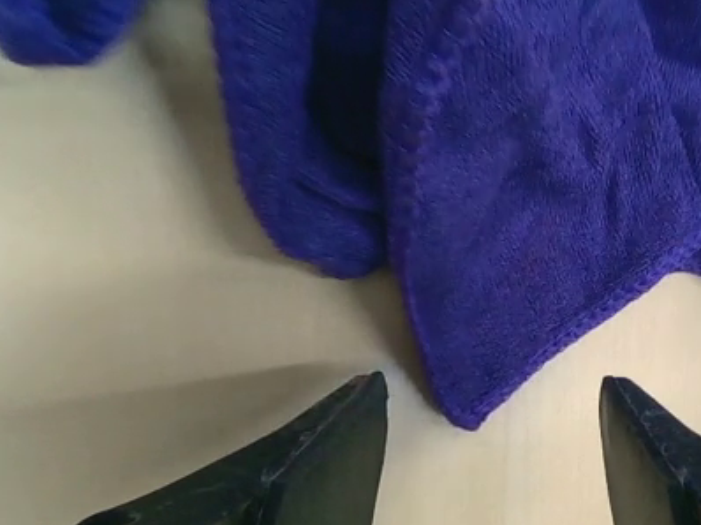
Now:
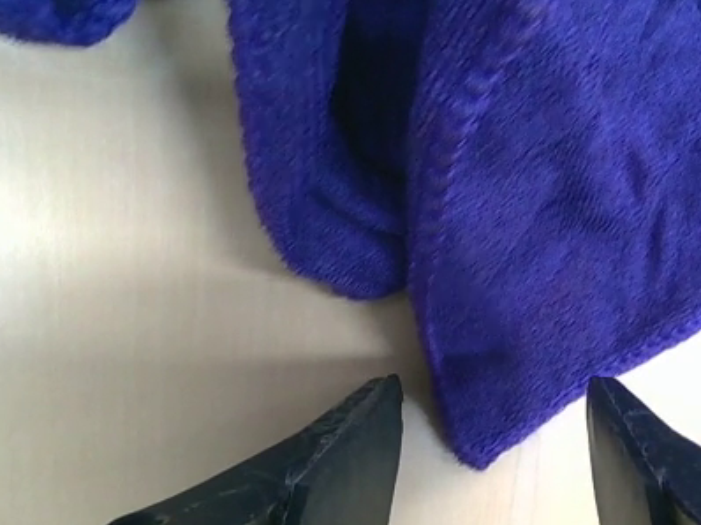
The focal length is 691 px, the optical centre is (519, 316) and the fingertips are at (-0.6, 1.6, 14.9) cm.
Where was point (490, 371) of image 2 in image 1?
[470, 336]
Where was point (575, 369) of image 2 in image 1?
[549, 328]
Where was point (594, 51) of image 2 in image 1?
[538, 31]
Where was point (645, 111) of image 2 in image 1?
[590, 82]
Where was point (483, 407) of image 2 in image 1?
[467, 371]
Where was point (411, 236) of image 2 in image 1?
[388, 212]
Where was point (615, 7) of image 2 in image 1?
out of view
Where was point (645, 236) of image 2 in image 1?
[601, 198]
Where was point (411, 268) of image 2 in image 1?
[391, 242]
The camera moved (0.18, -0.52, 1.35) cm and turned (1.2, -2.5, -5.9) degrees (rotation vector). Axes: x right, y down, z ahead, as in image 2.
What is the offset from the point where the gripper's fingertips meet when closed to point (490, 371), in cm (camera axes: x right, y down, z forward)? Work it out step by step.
Match in image 1: (470, 336)
Lens distortion: small
Corrected for the turn = (470, 336) rotated by (-1.2, 2.5, 5.9) degrees = (498, 347)
Parallax in y = 347 - 371 = -24 px
Pixels from centre = 347 - 316 = 31 px
Depth = (focal length * move down - pixels from centre * move ahead) / parallax = (691 * (-0.52) - 31 * 1.35) / (-24) = (-359.32 - 41.85) / (-24) = -401.17 / (-24) = 16.7 cm
Right of the camera = (x - centre x) * depth / focal length = (490 - 519) * 16.7 / 691 = -0.7 cm
Down from the camera = (y - centre y) * depth / focal length = (371 - 316) * 16.7 / 691 = 1.3 cm
Offset = (right, down, depth) - fingertips = (-0.7, 1.3, 16.7) - (-0.6, 1.6, 14.9) = (-0.1, -0.3, 1.8) cm
If I closed now, would that point be between the fingertips? maybe
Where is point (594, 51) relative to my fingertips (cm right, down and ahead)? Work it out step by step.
Match in image 1: (538, 31)
Lens distortion: small
Corrected for the turn = (538, 31) rotated by (-1.2, 2.5, 5.9) degrees = (596, 52)
Parallax in x = 596 - 594 = 2 px, too small to triangulate
Estimated depth: about 14.0 cm
Right of the camera = (x - centre x) * depth / focal length = (594 - 519) * 14.0 / 691 = 1.5 cm
Down from the camera = (y - centre y) * depth / focal length = (51 - 316) * 14.0 / 691 = -5.4 cm
Offset = (right, down, depth) - fingertips = (1.5, -5.4, 14.0) - (-0.6, 1.6, 14.9) = (2.1, -7.0, -0.9) cm
If I closed now, would that point be between the fingertips? no
